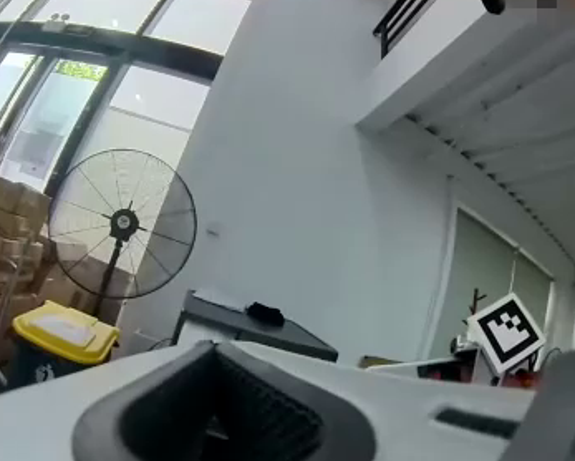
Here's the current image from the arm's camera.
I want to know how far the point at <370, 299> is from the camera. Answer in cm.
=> I'd estimate 188 cm.
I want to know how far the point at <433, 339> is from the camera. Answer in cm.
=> I'd estimate 206 cm.
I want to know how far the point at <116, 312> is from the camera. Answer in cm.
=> I'd estimate 147 cm.
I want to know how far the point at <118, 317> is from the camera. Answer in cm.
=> I'd estimate 146 cm.
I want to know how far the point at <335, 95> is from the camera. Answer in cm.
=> I'd estimate 198 cm.
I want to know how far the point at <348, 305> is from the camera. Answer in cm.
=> I'd estimate 182 cm.
